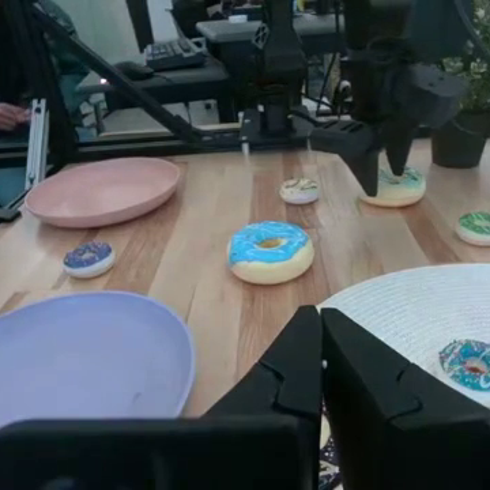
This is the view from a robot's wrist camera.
The tiny teal donut at [479, 368] is the target; the vertical direction the blue donut at [267, 242] needs to travel in the image is down.
from the camera's view, the blue donut at [267, 242] is, relative to the tiny teal donut at [479, 368], on the left.
toward the blue donut at [267, 242], the camera-relative depth direction for the tiny teal donut at [479, 368]: farther
